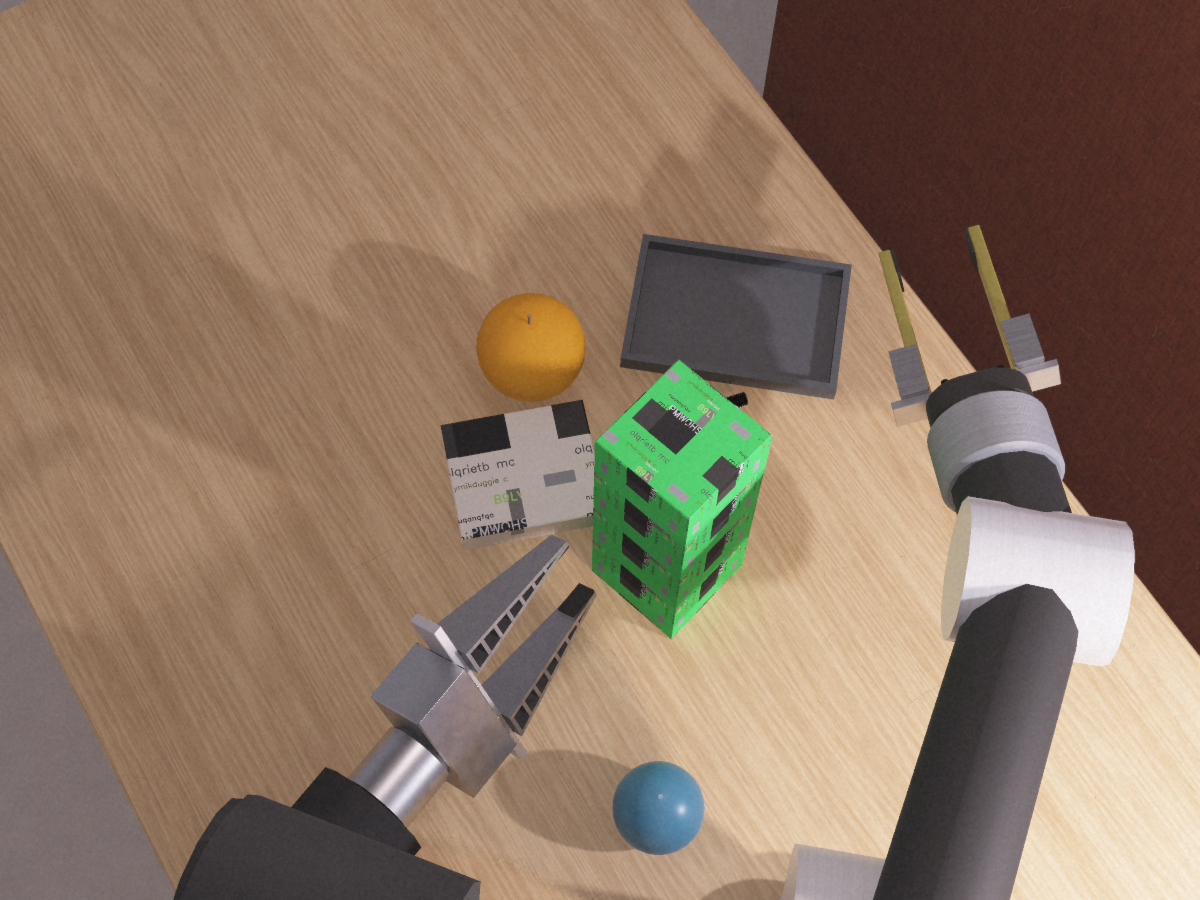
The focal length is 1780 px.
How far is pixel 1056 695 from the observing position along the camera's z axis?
0.946m

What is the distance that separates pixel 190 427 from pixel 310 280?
13.9cm

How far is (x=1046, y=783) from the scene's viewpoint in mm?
1130

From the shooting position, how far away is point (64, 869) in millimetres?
1997

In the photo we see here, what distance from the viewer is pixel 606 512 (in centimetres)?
107.7

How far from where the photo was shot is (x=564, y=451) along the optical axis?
120.1 cm

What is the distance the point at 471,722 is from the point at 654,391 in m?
0.213

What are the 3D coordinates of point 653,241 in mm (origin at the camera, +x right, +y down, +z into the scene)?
(38, -150, 1279)

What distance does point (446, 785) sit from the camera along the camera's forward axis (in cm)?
112.5

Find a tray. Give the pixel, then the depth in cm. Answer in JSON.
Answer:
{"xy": [737, 316], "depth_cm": 126.6}

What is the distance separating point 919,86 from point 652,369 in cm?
71.9

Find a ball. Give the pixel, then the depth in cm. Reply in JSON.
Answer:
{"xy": [658, 808], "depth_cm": 106.4}

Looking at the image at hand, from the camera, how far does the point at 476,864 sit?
1104mm

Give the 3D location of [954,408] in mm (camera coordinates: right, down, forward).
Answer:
(211, -25, 1059)

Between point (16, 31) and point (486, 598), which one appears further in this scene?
point (16, 31)

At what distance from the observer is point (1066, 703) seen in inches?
45.37

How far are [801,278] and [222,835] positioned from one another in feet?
2.327

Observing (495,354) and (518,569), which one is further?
(495,354)

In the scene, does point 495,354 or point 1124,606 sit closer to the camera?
point 1124,606
